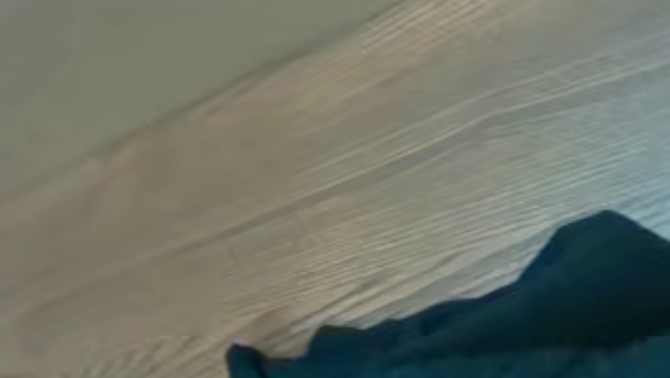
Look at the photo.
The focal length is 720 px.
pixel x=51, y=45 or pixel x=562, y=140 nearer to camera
Pixel x=562, y=140
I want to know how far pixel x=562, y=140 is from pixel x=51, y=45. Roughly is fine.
48 cm
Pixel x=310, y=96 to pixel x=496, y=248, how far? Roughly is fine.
25 cm
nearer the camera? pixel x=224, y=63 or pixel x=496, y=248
Pixel x=496, y=248
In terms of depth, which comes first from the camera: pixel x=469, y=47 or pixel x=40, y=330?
Pixel x=469, y=47
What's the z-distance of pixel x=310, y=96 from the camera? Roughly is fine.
69 cm
